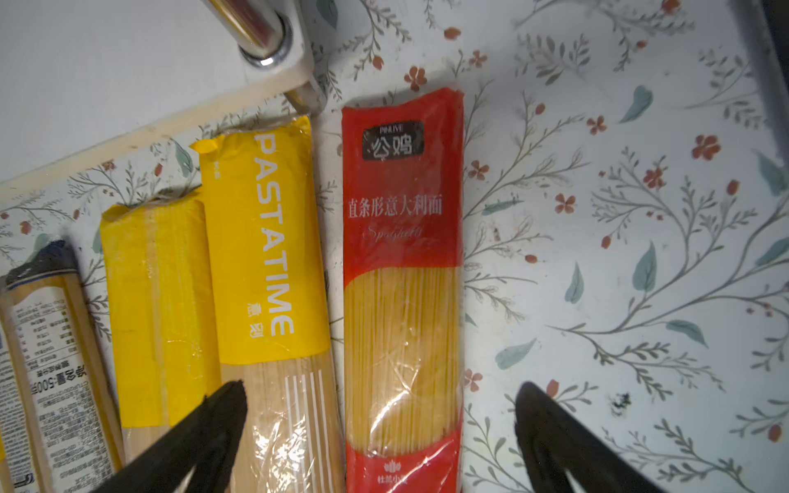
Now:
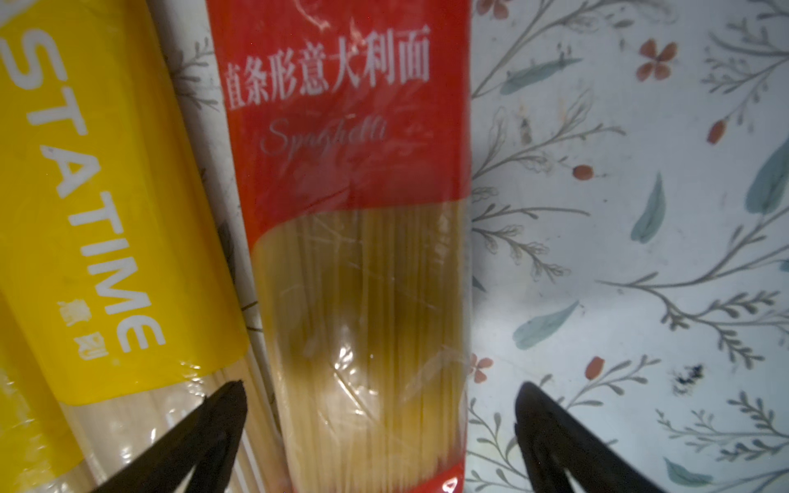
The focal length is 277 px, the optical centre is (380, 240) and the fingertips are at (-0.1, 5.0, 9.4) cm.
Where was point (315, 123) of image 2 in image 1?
[390, 227]
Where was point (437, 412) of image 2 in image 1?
[443, 392]
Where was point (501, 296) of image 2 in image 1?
[486, 330]
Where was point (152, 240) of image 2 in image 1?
[299, 276]
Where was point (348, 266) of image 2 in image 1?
[398, 296]
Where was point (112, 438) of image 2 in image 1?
[252, 389]
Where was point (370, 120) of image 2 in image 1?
[414, 228]
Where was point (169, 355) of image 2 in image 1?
[294, 341]
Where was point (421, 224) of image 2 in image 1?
[436, 277]
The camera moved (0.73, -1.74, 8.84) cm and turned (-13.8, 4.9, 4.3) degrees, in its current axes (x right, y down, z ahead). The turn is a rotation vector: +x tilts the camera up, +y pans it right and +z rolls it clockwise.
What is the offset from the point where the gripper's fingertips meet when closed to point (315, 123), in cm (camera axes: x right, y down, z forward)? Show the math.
In image 1: (390, 227)
Lens distortion: small
With the camera's turn undone = (390, 227) rotated by (13.8, -4.9, -4.3) degrees = (362, 158)
Disparity in x = 362 - 315 = 47 px
Pixels from centre = 362 - 380 = -18 px
Depth = (focal length * move right - pixels from centre * move ahead) / disparity = (277 * 0.73 - (-18) * 8.84) / 47 = (202.21 - (-159.12)) / 47 = 361.33 / 47 = 7.7 cm
Right of the camera = (x - centre x) * depth / focal length = (315 - 380) * 7.7 / 277 = -1.8 cm
Down from the camera = (y - centre y) * depth / focal length = (123 - 240) * 7.7 / 277 = -3.3 cm
From the fingertips = (right, down, depth) - fingertips = (-1.8, -3.3, 7.7) - (-0.1, 5.0, 9.4) = (-1.7, -8.3, -1.7) cm
Would the fingertips close on that exact spot? no
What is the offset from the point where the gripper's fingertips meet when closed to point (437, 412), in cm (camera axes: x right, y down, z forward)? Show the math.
In image 1: (443, 392)
Lens distortion: small
With the camera's turn undone = (443, 392) rotated by (13.8, -4.9, -4.3) degrees = (422, 309)
Disparity in y = 309 - 412 = -103 px
Pixels from centre = 309 - 240 = 69 px
Depth = (focal length * move down - pixels from centre * move ahead) / disparity = (277 * (-1.74) - 69 * 8.84) / (-103) = (-481.98 - 609.96) / (-103) = -1091.94 / (-103) = 10.6 cm
Right of the camera ≈ 2.2 cm
Down from the camera ≈ 6.2 cm
From the fingertips = (right, down, depth) - fingertips = (2.2, 6.2, 10.6) - (-0.1, 5.0, 9.4) = (2.3, 1.2, 1.2) cm
Would the fingertips close on that exact spot? maybe
